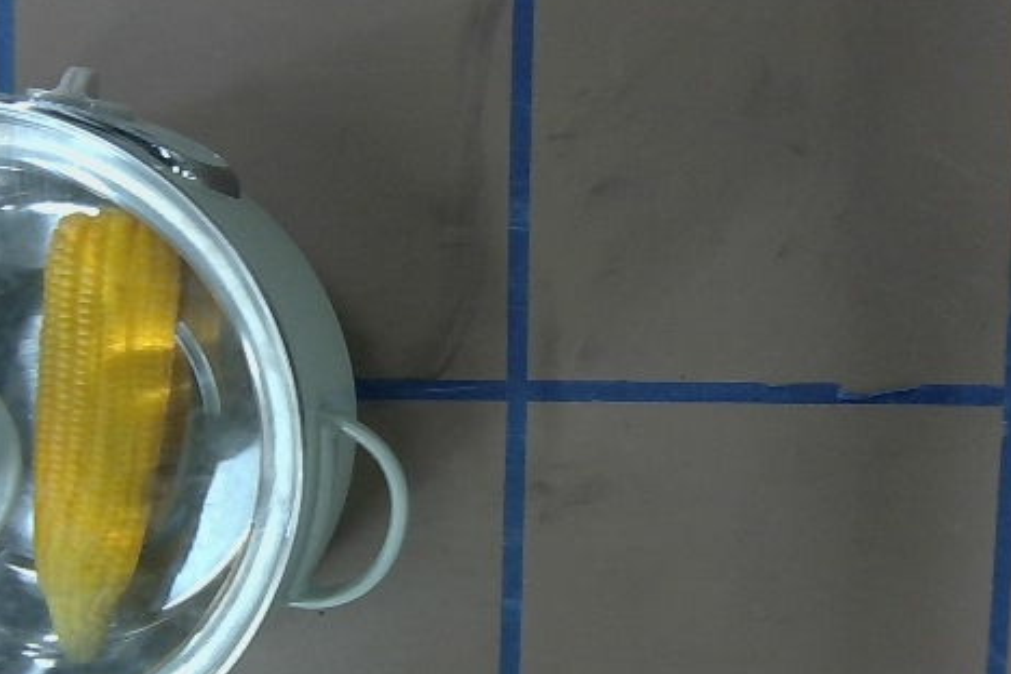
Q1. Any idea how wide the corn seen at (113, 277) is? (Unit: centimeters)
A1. I'd say 4.4 cm.

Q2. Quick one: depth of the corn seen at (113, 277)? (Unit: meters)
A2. Approximately 0.356 m.

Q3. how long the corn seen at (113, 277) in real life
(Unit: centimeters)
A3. Looks like 16.8 cm.

